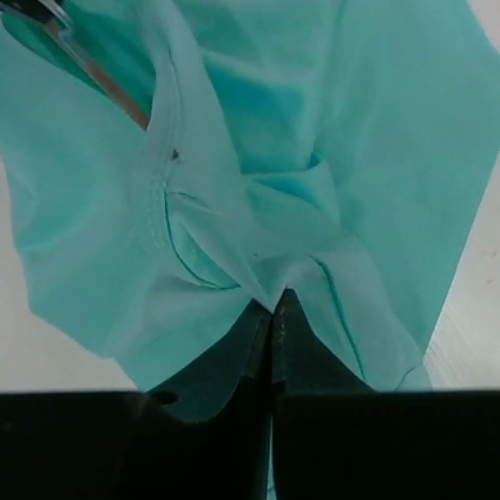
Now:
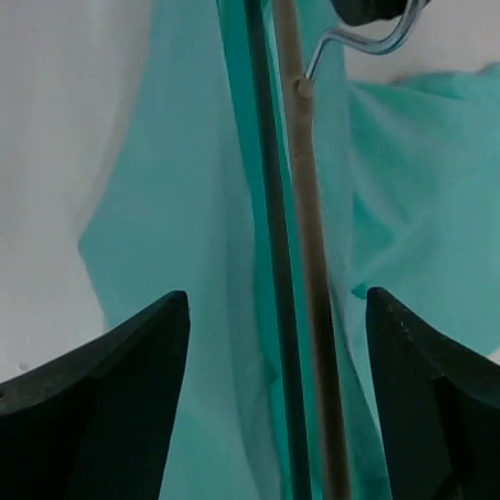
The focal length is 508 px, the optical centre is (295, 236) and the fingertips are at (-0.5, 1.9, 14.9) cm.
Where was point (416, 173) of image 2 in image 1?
[290, 16]
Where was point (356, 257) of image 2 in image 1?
[284, 137]
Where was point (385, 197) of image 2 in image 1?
[278, 63]
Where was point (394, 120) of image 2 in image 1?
out of view
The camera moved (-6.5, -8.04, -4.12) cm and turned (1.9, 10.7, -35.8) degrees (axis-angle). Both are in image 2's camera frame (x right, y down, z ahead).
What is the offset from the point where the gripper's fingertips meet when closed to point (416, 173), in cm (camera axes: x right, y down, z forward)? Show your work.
In image 1: (290, 16)
Lens distortion: small
Corrected for the turn = (290, 16) rotated by (-1.9, -10.7, 35.8) degrees = (324, 45)
Disparity in y = 45 - 173 = -128 px
Pixels from centre = 45 - 236 = -191 px
Depth = (focal length · move down - pixels from centre · move ahead) / disparity = (508 · (-8.04) - (-191) · (-4.12)) / (-128) = (-4084.32 - 786.92) / (-128) = -4871.24 / (-128) = 38.1 cm
Right of the camera = (x - centre x) · depth / focal length = (416 - 295) · 38.1 / 508 = 9.1 cm
Down from the camera = (y - centre y) · depth / focal length = (173 - 236) · 38.1 / 508 = -4.7 cm
From the fingertips = (right, down, depth) - fingertips = (9.1, -4.7, 38.1) - (-0.5, 1.9, 14.9) = (9.6, -6.6, 23.2) cm
If I closed now, would that point be between the fingertips? no
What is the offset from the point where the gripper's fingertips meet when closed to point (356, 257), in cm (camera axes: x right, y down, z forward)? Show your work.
In image 1: (284, 137)
Lens distortion: small
Corrected for the turn = (284, 137) rotated by (-1.9, -10.7, 35.8) degrees = (250, 136)
Disparity in y = 136 - 257 = -121 px
Pixels from centre = 136 - 236 = -100 px
Depth = (focal length · move down - pixels from centre · move ahead) / disparity = (508 · (-8.04) - (-100) · (-4.12)) / (-121) = (-4084.32 - 412) / (-121) = -4496.32 / (-121) = 37.2 cm
Right of the camera = (x - centre x) · depth / focal length = (356 - 295) · 37.2 / 508 = 4.5 cm
Down from the camera = (y - centre y) · depth / focal length = (257 - 236) · 37.2 / 508 = 1.5 cm
From the fingertips = (right, down, depth) - fingertips = (4.5, 1.5, 37.2) - (-0.5, 1.9, 14.9) = (5.0, -0.4, 22.3) cm
If I closed now, would that point be between the fingertips? no
